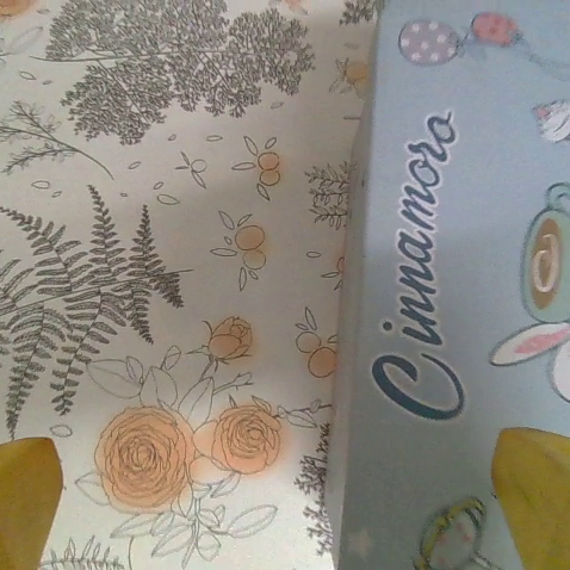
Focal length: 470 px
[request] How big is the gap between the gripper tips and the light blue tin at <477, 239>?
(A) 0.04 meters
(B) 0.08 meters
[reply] B
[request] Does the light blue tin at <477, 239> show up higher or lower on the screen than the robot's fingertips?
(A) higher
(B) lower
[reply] A
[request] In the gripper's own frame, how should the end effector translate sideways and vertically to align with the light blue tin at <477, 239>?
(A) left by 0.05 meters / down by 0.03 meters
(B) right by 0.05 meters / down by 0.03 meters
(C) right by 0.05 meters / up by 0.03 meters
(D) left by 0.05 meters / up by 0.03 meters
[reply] C
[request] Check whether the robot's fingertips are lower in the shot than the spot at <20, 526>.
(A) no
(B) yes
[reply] A
